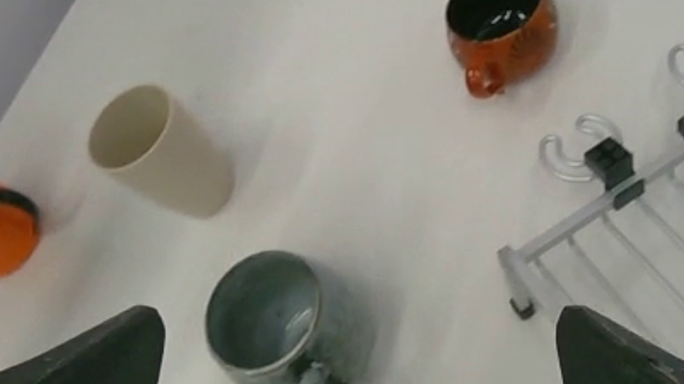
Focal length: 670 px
1. Sweeping your gaze down the frame from its upper edge, which would you notice first, the dark-and-orange cup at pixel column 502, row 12 or the grey mug?
1: the grey mug 2: the dark-and-orange cup
2: the dark-and-orange cup
2. Sliding the grey mug straight sideways in the image until it meets the dark-and-orange cup, which direction would it travel: left or right?
1: left 2: right
2: right
3. Which side of the dark-and-orange cup is the grey mug on, right or left?
1: right 2: left
2: left
